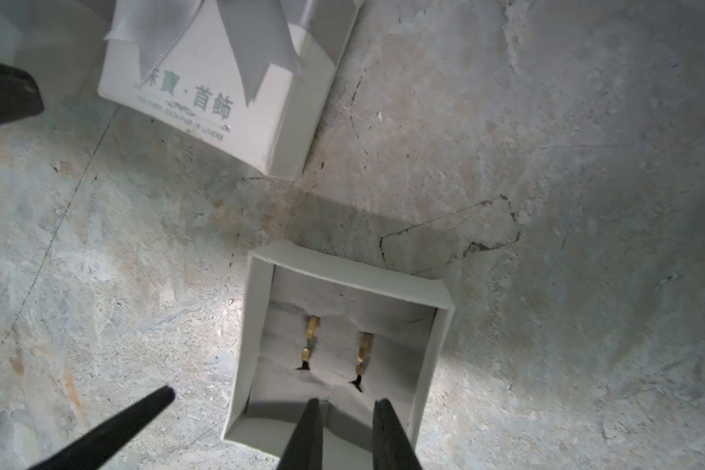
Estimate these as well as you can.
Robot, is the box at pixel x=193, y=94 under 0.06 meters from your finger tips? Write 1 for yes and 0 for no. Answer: 0
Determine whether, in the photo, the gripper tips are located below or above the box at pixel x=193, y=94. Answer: below
